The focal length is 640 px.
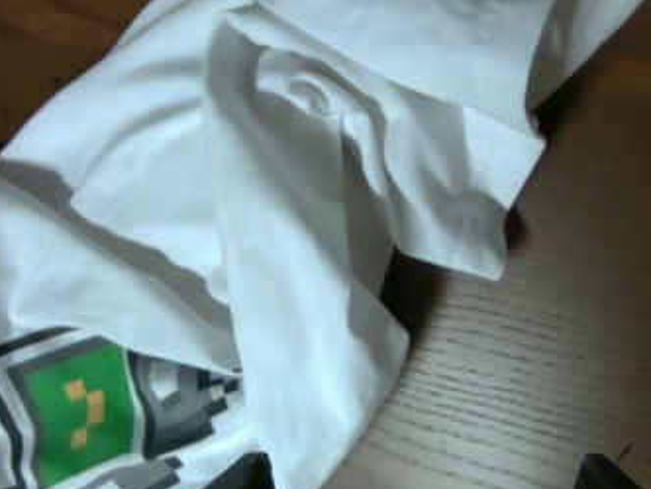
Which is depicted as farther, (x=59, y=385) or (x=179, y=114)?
(x=59, y=385)

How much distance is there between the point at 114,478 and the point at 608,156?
0.26 m

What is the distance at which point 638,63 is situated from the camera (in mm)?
205

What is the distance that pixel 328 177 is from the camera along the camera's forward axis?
223mm

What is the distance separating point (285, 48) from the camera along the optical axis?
0.22 meters

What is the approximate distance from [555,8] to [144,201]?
0.19 meters

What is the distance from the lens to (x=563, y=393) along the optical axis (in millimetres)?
241

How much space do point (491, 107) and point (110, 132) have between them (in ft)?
0.58

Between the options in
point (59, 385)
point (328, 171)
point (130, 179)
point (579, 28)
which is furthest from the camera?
point (59, 385)

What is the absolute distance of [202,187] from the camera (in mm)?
276

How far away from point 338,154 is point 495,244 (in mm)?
66

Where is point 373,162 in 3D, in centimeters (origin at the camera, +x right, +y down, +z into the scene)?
(1.7, -2.8, 22.2)

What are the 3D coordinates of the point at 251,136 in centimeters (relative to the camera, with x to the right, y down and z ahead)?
(-2.4, -3.7, 22.5)

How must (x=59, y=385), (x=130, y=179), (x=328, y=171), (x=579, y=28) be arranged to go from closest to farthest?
(x=579, y=28)
(x=328, y=171)
(x=130, y=179)
(x=59, y=385)

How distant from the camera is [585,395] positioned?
0.777ft

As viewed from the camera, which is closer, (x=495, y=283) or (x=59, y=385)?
(x=495, y=283)

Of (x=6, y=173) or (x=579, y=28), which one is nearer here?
(x=579, y=28)

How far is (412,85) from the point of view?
20.2 cm

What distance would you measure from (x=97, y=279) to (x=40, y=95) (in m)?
0.10

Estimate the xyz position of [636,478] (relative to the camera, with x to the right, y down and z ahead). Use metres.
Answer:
(0.124, 0.093, 0.234)

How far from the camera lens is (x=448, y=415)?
26.7 cm

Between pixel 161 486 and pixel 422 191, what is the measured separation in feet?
0.61

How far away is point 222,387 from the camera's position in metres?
0.28
